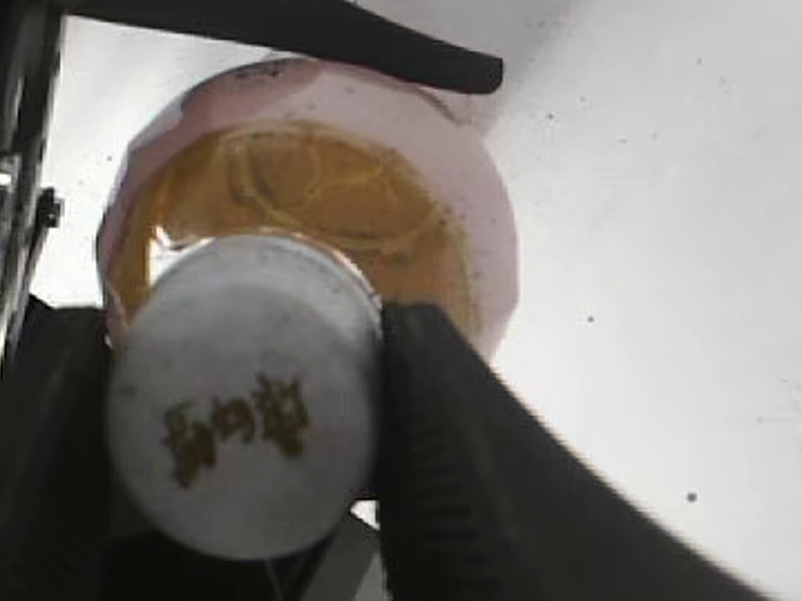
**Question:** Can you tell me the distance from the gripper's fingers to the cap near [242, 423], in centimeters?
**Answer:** 1.5 cm

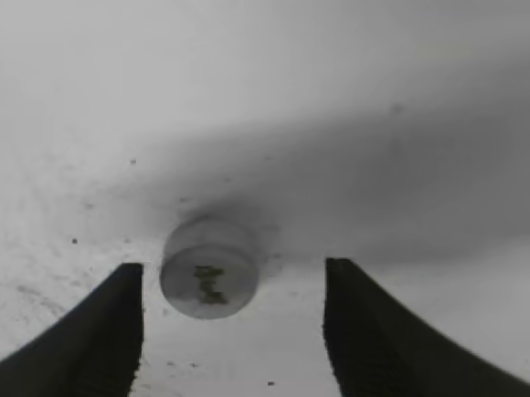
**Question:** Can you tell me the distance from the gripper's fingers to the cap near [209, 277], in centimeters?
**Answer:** 0.9 cm

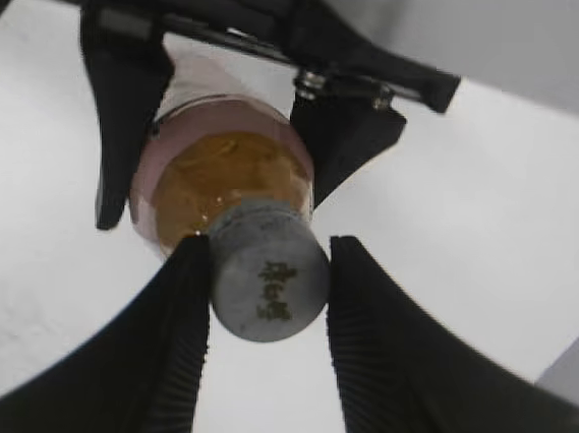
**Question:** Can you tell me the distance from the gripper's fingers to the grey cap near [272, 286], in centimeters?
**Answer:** 1.4 cm

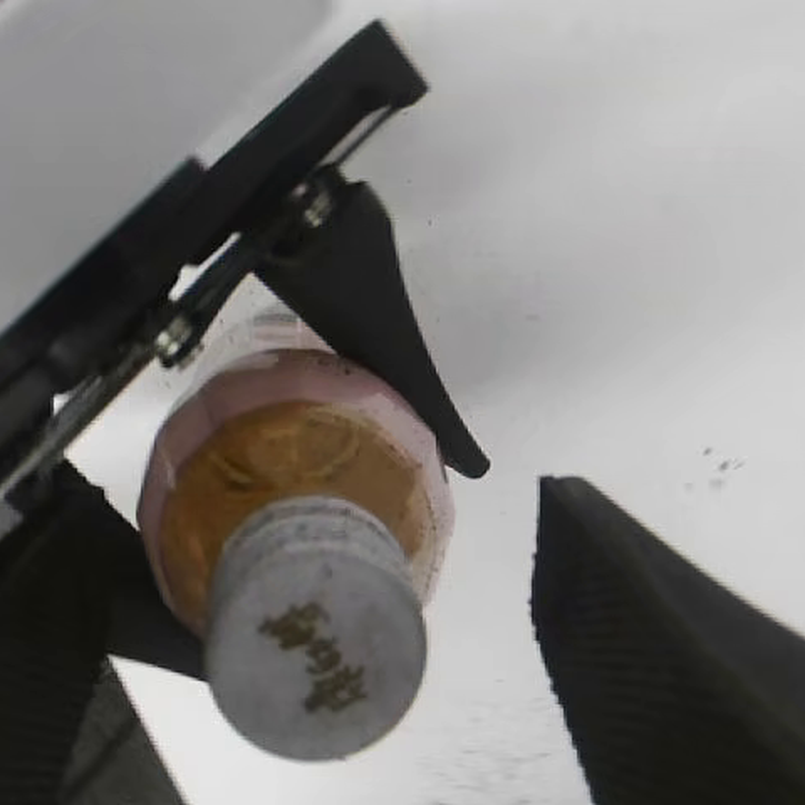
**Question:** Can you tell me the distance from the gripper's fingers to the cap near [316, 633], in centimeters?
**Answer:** 1.9 cm

